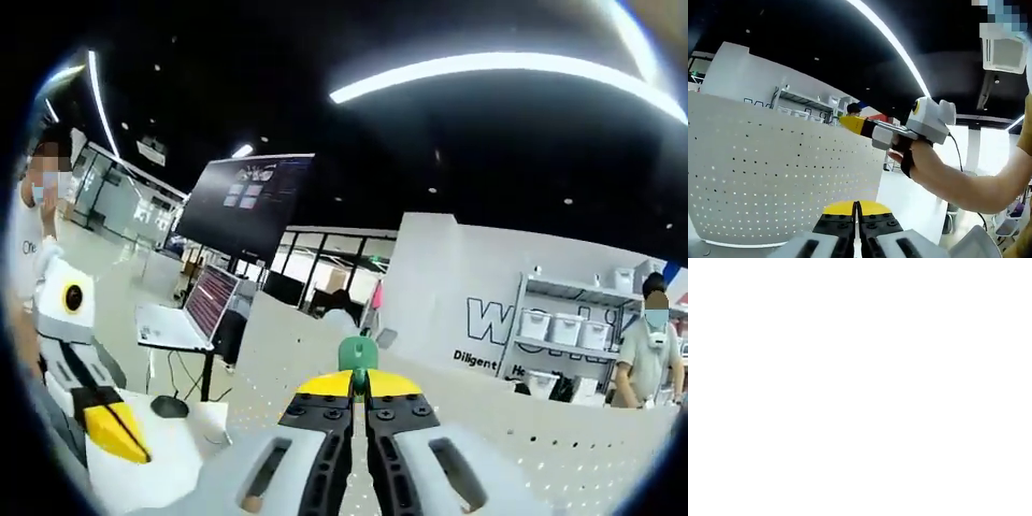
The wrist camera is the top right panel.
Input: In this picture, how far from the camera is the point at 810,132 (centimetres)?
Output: approx. 30.2 centimetres
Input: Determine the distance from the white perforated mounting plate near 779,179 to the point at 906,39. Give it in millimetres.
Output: approx. 2359 millimetres
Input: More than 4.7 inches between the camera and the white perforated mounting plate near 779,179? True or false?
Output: true
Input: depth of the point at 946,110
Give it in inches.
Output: approx. 6.6 inches
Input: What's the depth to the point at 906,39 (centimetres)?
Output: approx. 167.8 centimetres
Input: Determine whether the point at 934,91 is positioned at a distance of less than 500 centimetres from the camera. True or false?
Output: true
